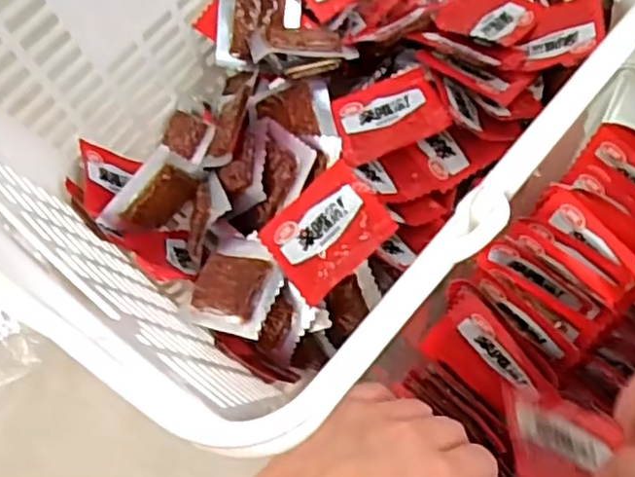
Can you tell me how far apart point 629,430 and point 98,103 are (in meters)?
0.382

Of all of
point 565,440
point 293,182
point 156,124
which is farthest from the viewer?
point 156,124

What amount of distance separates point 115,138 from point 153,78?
5.2cm

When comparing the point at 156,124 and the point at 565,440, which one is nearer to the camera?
the point at 565,440

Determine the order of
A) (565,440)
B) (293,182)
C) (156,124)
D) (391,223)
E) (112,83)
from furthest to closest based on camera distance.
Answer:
(156,124)
(112,83)
(293,182)
(391,223)
(565,440)

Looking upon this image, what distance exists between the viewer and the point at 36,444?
1.588 feet

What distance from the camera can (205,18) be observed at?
49.8 cm

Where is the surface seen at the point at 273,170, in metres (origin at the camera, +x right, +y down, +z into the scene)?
(-0.028, -0.043, 0.440)

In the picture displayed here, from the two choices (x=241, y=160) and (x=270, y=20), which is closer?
(x=241, y=160)

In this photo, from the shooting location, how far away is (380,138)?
0.453 m

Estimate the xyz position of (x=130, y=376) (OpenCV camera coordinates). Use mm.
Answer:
(-68, 50, 254)

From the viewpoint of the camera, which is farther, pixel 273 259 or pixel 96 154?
pixel 96 154

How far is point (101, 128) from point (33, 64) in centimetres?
8.0

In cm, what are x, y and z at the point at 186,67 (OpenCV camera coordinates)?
(-9.9, -12.9, 52.4)

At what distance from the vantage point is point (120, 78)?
1.578 ft

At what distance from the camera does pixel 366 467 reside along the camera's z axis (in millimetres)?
277

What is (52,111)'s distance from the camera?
451 mm

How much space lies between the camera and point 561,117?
0.934 ft

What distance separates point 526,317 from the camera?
37.7 cm

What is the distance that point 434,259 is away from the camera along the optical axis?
0.860 feet

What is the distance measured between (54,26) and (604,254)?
0.347 metres

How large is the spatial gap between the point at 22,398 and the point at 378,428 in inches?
12.11

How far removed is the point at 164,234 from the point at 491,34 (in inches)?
10.87
